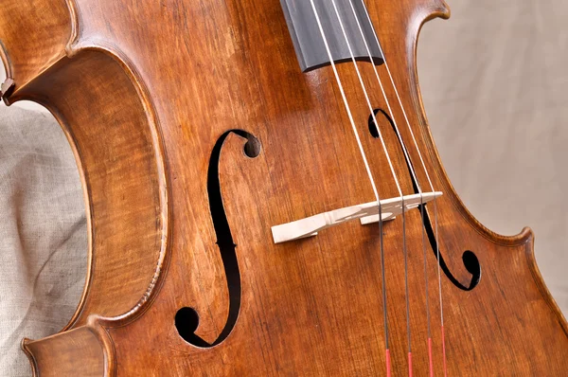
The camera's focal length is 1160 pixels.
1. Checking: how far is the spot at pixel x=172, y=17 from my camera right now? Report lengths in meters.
About 0.737 meters
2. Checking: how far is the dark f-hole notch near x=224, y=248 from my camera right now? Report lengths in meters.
About 0.704 meters
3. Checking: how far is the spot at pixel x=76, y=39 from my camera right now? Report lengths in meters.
About 0.712 meters
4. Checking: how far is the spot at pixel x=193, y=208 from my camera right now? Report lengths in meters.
About 0.704 meters
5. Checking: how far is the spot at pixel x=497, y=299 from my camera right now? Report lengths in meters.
About 0.813 meters
